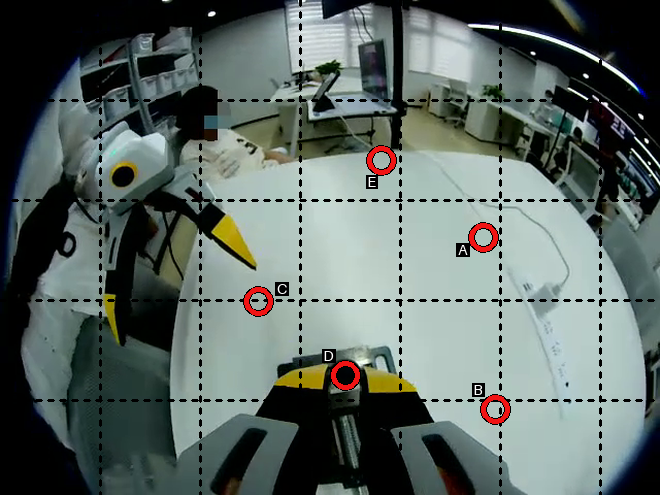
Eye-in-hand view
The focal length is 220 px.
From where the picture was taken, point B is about 17.9 centimetres away.
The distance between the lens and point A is 35.2 centimetres.
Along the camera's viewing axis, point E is 52.8 centimetres out.
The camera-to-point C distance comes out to 29.3 centimetres.
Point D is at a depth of 11.3 centimetres.
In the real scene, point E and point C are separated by 46.0 centimetres, point to point.
